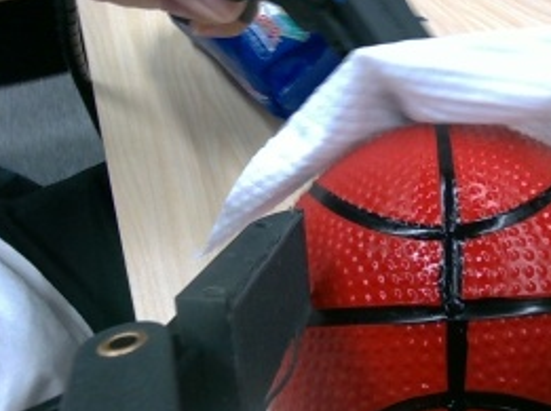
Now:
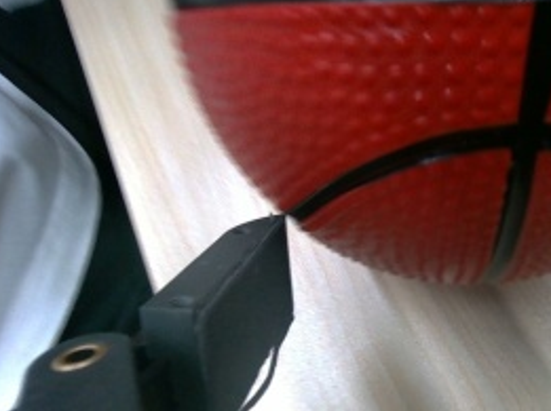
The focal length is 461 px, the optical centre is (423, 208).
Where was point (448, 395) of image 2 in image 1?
out of view
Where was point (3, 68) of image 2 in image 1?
[37, 261]
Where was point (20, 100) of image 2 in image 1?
[49, 297]
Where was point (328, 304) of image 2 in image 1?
out of view
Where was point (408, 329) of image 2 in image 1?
out of view
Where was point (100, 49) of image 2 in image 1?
[150, 289]
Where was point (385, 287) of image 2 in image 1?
out of view
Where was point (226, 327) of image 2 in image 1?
on the gripper
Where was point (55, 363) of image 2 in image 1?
on the gripper
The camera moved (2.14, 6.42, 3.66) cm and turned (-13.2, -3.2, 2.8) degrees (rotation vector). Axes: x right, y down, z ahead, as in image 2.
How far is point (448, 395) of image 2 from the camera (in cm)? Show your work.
Match in image 1: out of view, so can't triangulate
Depth: about 13.1 cm
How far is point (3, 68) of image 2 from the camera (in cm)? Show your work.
Match in image 1: (37, 261)
Lens distortion: small
Corrected for the turn = (37, 261) rotated by (13.2, 3.2, -2.8) degrees = (81, 172)
Disparity in y = 172 - 68 = 104 px
Pixels from centre = 172 - 208 = -36 px
Depth = (focal length * move down - pixels from centre * move ahead) / disparity = (461 * 6.42 - (-36) * 3.66) / 104 = (2959.62 - (-131.76)) / 104 = 3091.38 / 104 = 29.7 cm
